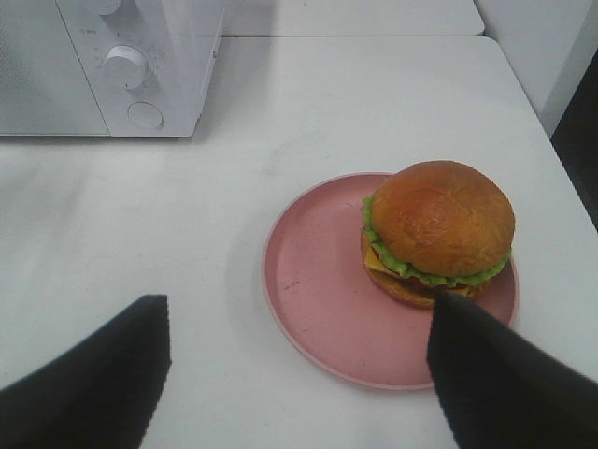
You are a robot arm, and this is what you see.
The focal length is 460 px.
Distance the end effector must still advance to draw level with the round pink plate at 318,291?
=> Estimated 0.246 meters.
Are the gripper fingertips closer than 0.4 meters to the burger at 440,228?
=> yes
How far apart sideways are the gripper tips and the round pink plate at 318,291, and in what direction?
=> About 0.021 meters to the right.
